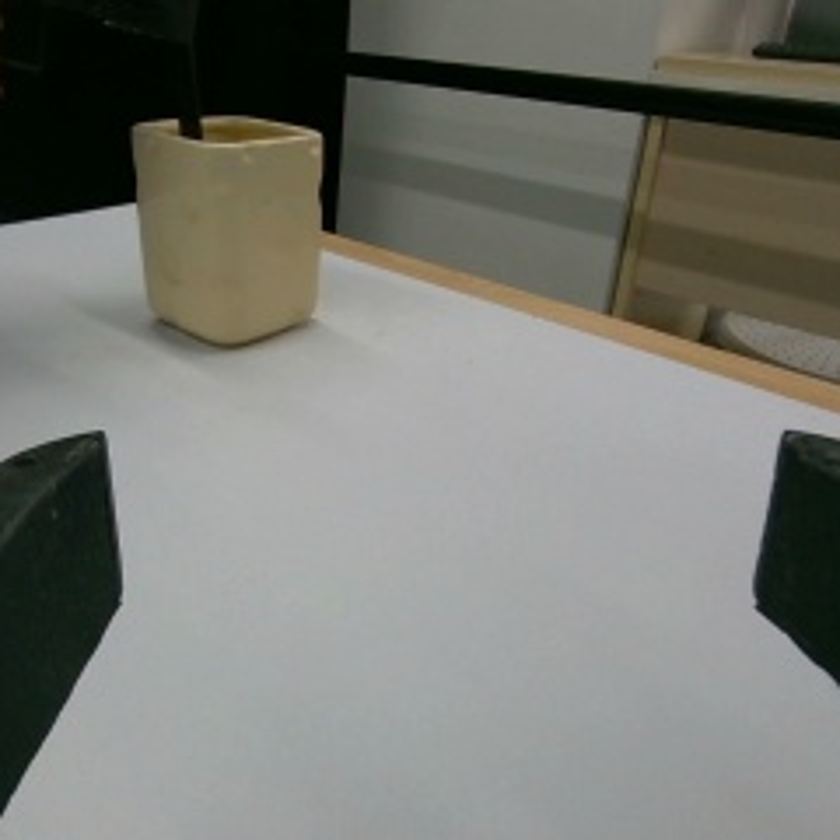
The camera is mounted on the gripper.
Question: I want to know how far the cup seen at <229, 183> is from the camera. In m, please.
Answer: 0.375 meters.

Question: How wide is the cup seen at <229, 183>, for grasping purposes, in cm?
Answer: 9.8 centimeters.

